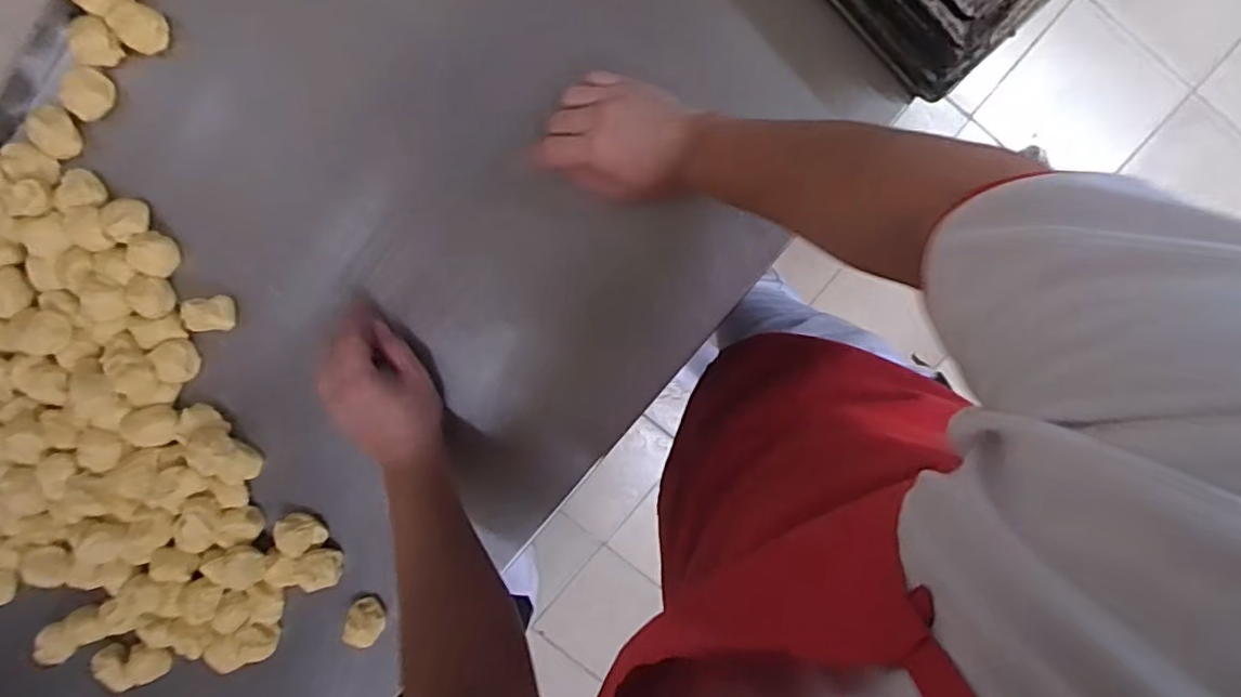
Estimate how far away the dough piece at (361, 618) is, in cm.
65.4
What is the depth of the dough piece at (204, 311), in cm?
60.5
